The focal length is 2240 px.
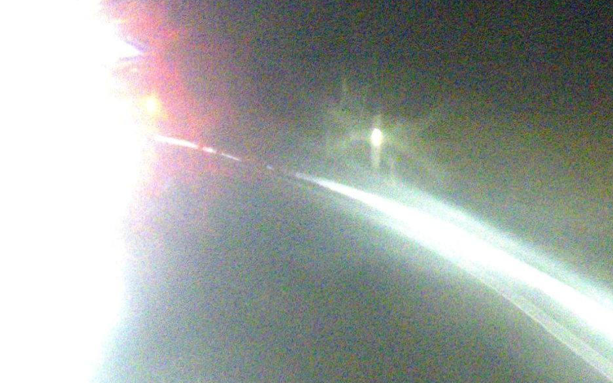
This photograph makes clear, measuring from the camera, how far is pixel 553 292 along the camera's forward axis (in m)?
17.3

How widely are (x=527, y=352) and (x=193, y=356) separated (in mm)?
2056

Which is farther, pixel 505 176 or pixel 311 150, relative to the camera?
pixel 311 150

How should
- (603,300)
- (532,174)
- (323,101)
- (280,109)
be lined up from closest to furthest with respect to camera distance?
(603,300), (532,174), (323,101), (280,109)

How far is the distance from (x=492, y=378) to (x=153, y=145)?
37691 mm

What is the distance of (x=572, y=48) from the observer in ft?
121

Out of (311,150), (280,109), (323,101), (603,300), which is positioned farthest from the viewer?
(280,109)

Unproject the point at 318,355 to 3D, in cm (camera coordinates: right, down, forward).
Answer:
(7, 96, 1322)

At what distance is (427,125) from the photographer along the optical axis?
40010 millimetres

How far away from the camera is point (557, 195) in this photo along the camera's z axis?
26.3 m

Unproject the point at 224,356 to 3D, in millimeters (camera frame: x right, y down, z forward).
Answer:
(-489, 979, 13449)

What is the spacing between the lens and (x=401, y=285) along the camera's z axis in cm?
1815

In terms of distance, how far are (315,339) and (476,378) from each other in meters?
1.79

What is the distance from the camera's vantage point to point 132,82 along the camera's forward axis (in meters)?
49.8

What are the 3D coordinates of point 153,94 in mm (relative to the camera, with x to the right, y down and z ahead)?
(-3387, -2140, 49748)

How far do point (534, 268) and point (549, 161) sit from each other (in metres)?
11.1

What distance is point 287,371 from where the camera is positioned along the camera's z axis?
41.2 ft

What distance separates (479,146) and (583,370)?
2126 cm

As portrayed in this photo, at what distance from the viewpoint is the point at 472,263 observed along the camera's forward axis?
809 inches

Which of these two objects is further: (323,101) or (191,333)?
(323,101)

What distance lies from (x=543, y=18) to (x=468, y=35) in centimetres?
917

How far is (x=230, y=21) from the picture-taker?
7360 centimetres

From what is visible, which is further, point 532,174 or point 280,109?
point 280,109
